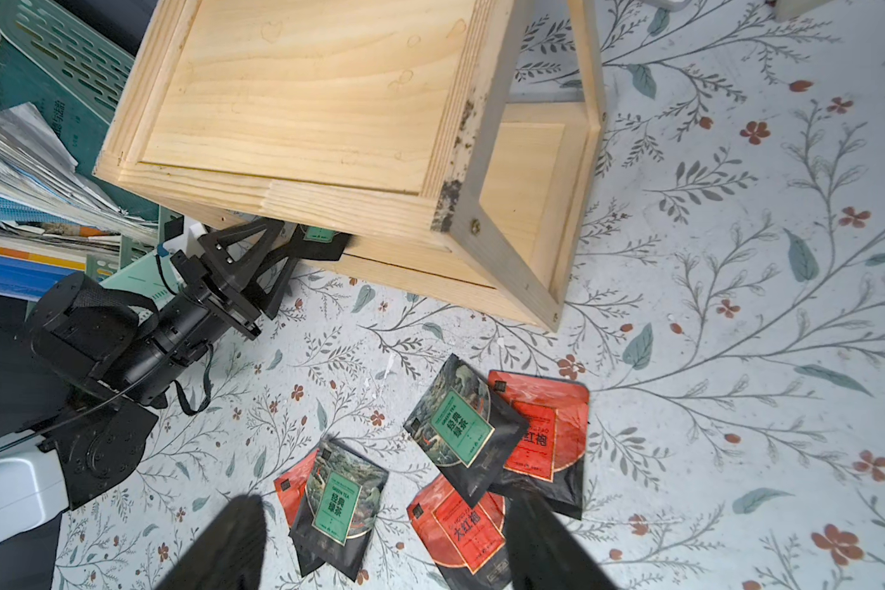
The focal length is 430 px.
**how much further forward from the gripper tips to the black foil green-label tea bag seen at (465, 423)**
~8 in

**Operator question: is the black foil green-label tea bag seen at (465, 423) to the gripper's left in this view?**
no

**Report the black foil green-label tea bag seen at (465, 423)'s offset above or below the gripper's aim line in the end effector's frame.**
down: 7 in

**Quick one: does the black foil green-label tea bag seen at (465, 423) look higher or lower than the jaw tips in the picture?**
higher

